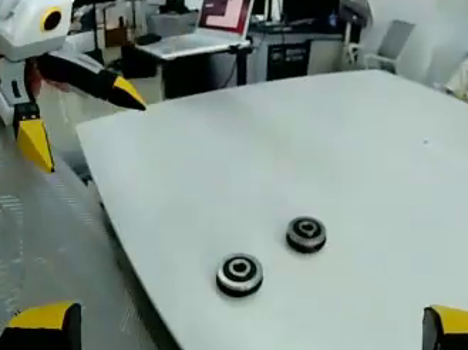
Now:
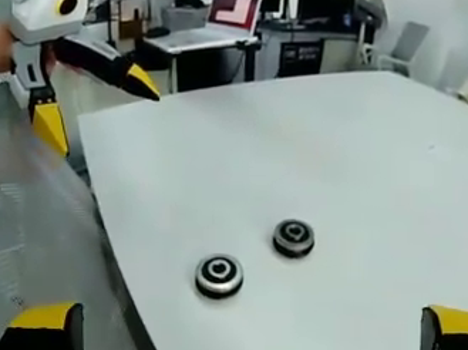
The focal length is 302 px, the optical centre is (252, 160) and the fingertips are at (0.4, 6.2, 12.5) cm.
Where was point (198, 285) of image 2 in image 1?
[219, 284]
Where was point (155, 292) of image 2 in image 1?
[177, 293]
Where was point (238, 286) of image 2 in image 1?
[259, 284]
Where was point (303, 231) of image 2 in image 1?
[315, 227]
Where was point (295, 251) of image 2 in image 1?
[308, 246]
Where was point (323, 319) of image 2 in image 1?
[341, 313]
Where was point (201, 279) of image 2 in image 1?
[222, 278]
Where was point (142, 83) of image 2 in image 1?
[128, 94]
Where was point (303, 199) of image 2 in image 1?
[308, 198]
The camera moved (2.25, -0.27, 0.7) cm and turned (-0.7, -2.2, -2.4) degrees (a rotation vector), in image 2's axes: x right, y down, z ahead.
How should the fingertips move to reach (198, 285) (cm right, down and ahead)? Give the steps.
Match in image 1: (219, 284)
Lens distortion: large, but it has little effect on this depth
Without the rotation = (219, 284) rotated by (0.7, 2.2, 2.4) degrees = (226, 278)
Shift in x = 226 − 198 = 28 px
Pixels from centre = 226 − 252 = -26 px
Depth = (focal length × move right − pixels from centre × move ahead) / shift = (302 × 2.25 − (-26) × 0.7) / 28 = (679.5 − (-18.2)) / 28 = 697.7 / 28 = 24.9 cm
Right of the camera ≈ -4.8 cm
Down from the camera ≈ 11.1 cm
Offset = (right, down, depth) − fingertips = (-4.8, 11.1, 24.9) − (0.4, 6.2, 12.5) = (-5.2, 4.9, 12.4) cm
Between the fingers? no
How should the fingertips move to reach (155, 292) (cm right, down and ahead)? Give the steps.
Match in image 1: (177, 293)
Lens distortion: too large to triangulate
Depth ≈ 24.5 cm
Right of the camera ≈ -8.8 cm
Down from the camera ≈ 12.0 cm
Offset = (right, down, depth) − fingertips = (-8.8, 12.0, 24.5) − (0.4, 6.2, 12.5) = (-9.2, 5.8, 12.0) cm
Between the fingers? no
